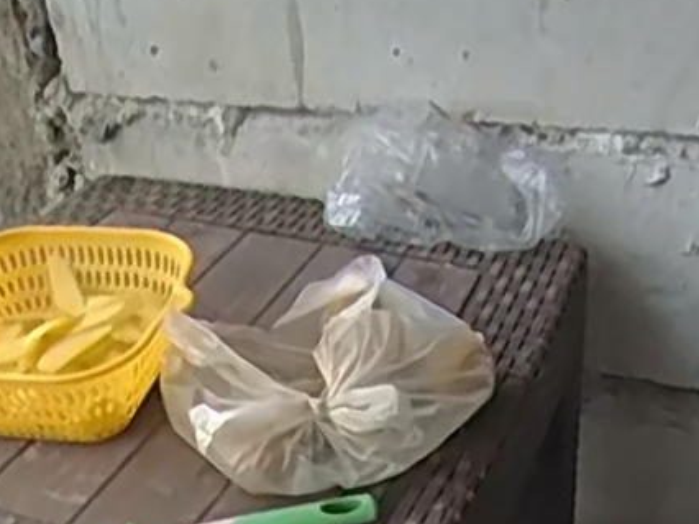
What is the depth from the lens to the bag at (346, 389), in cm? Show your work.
Edge pixels: (173, 430), (480, 332)
Physical span parallel to the image plane ≈ 18.5 cm
Apparent span = √((480 − 173)² + (430 − 332)²) = 322 px
Focal length ≈ 1060 px
Depth = focal length × physical span / apparent span = 1060 × 18.5 / 322 = 60.9 cm
